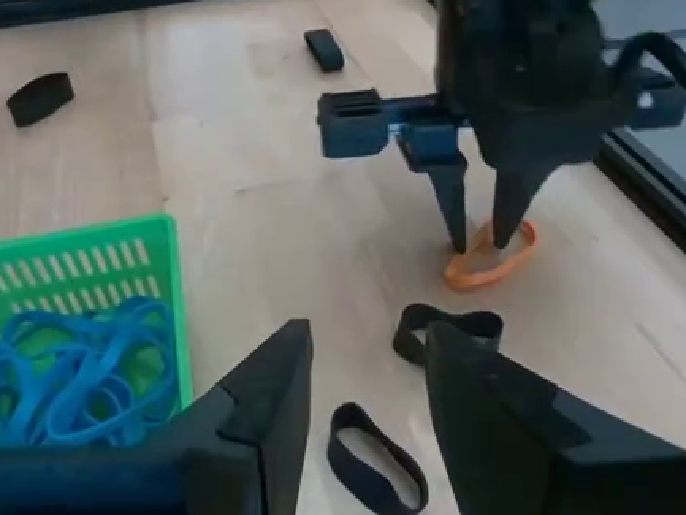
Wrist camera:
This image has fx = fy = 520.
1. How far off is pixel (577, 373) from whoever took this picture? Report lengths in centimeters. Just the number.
26.6
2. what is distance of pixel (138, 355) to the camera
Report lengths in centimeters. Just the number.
24.1
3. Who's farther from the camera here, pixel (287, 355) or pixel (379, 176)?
pixel (379, 176)
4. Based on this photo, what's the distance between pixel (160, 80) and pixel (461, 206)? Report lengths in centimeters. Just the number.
29.6
